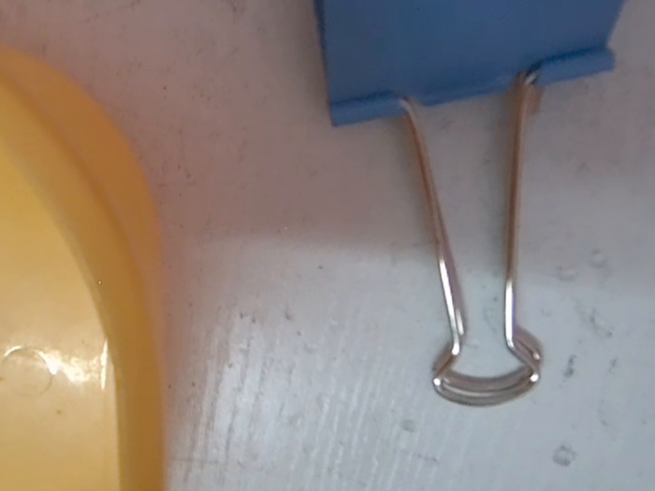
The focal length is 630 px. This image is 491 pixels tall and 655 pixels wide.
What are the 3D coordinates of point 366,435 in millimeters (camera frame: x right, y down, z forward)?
(7, 42, 160)

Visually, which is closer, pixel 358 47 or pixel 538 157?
pixel 358 47

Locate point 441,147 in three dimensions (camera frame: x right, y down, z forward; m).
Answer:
(0.022, -0.019, 0.140)

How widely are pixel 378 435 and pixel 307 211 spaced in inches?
2.16

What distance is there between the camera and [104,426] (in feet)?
0.47

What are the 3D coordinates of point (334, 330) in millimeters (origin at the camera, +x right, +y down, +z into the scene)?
(0, 18, 151)

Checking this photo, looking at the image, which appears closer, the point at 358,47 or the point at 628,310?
the point at 358,47

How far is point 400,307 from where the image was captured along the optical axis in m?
0.15

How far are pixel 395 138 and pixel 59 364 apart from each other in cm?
9.1

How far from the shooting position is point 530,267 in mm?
150

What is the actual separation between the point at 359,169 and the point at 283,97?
0.02 metres

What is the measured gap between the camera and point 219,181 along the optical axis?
13.7 centimetres

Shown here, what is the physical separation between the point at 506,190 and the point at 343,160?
0.110ft

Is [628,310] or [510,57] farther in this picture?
[628,310]

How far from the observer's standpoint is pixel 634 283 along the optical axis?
15.3 centimetres

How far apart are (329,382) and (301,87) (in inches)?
2.54

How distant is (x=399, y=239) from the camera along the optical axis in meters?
0.14

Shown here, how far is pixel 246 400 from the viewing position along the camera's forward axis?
6.07 inches

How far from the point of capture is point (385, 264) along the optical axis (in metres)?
0.15

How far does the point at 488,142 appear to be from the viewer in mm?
141

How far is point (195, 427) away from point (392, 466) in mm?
48
